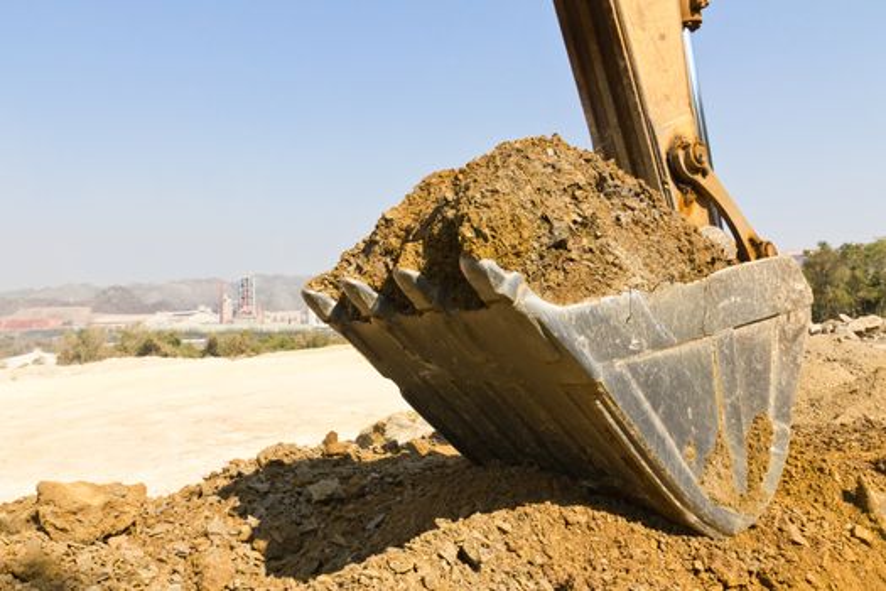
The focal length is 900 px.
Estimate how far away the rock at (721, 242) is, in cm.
405.5
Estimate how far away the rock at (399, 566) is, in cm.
296.2
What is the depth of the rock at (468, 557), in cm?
300.2
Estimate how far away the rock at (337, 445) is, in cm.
535.2
